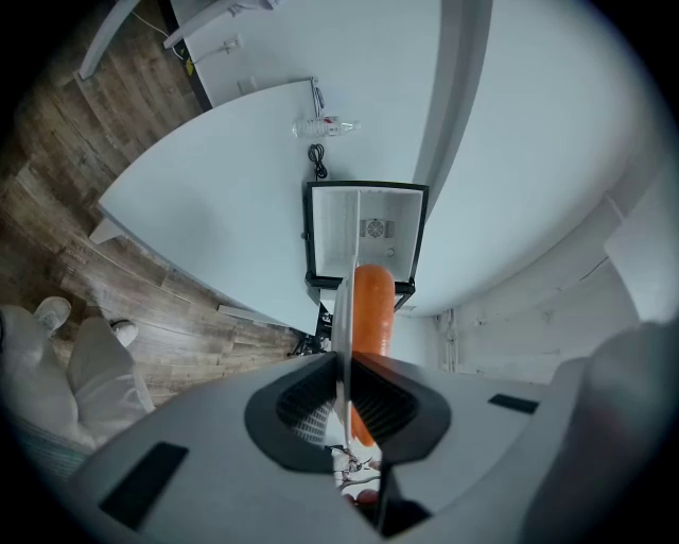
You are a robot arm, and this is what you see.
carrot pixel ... (x=371, y=309)
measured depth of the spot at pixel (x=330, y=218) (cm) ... 81.6
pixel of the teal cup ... teal cup not visible
